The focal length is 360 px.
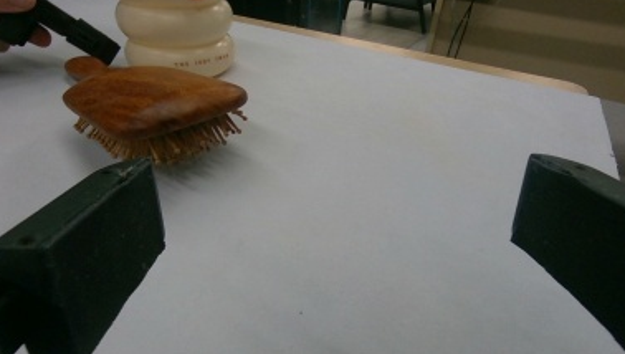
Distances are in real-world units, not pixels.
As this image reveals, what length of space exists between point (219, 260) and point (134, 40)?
24.4 centimetres

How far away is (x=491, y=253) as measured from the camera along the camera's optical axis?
178mm

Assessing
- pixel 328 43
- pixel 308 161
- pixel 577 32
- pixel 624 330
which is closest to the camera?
pixel 624 330

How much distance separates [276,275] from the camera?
0.540ft

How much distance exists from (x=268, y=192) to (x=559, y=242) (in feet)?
0.501

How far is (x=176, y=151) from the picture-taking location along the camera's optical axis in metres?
0.206

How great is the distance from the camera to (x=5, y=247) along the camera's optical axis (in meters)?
0.053

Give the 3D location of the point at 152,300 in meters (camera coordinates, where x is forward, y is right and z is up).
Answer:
(0.151, -0.067, -0.052)

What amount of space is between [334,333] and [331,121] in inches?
7.04

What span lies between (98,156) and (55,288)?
20.4cm

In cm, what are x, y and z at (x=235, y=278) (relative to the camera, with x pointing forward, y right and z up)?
(16.2, -3.5, -4.6)

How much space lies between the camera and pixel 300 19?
1665mm

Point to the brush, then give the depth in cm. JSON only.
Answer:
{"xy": [157, 101], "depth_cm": 19.0}

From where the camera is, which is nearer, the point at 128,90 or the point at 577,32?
the point at 128,90

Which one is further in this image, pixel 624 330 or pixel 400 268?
pixel 400 268

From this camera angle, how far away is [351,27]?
3240 millimetres

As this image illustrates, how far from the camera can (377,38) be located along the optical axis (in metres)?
2.975

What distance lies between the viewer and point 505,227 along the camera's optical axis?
0.636 feet
